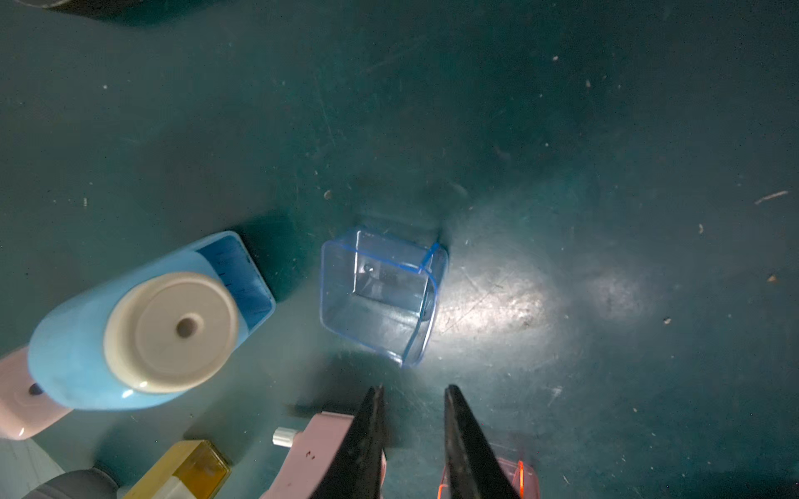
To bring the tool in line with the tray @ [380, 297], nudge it left.
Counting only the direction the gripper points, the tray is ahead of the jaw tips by 8 cm.
